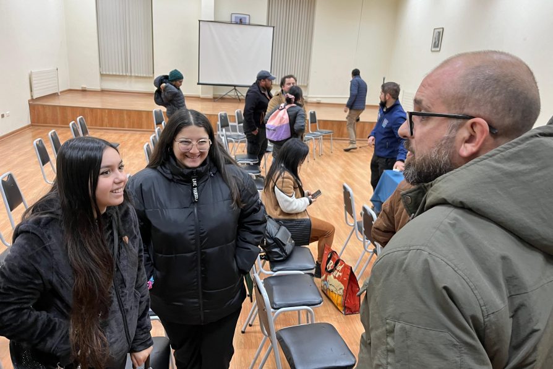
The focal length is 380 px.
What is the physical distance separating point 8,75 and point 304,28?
24.9ft

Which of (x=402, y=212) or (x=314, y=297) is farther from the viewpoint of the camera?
(x=314, y=297)

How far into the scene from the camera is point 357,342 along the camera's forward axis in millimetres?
2627

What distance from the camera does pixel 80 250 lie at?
121 cm

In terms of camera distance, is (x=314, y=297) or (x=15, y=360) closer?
(x=15, y=360)

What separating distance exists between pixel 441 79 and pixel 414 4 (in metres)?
10.7

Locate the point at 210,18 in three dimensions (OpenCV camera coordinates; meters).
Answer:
(-1.82, -4.53, 10.38)

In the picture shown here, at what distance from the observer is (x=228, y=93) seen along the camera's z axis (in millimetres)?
11203

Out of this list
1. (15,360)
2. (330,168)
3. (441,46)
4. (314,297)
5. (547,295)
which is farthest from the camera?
(441,46)

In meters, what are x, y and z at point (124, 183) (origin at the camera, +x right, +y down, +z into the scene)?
(-0.55, 0.00, 1.37)

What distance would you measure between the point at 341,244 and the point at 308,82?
8458 millimetres

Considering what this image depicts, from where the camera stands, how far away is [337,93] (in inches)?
460

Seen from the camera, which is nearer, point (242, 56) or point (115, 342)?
point (115, 342)

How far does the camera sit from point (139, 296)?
1461 millimetres

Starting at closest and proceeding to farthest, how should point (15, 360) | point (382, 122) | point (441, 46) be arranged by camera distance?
1. point (15, 360)
2. point (382, 122)
3. point (441, 46)

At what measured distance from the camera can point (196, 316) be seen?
172 centimetres

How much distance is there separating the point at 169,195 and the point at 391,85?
304cm

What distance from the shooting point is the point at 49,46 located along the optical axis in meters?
9.28

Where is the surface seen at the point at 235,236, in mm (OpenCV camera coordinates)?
(-197, 254, 1842)

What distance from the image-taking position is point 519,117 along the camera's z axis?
75 cm

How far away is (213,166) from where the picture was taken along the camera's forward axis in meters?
1.82

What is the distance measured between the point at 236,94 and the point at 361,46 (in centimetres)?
399

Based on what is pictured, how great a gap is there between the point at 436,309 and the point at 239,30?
1085 centimetres
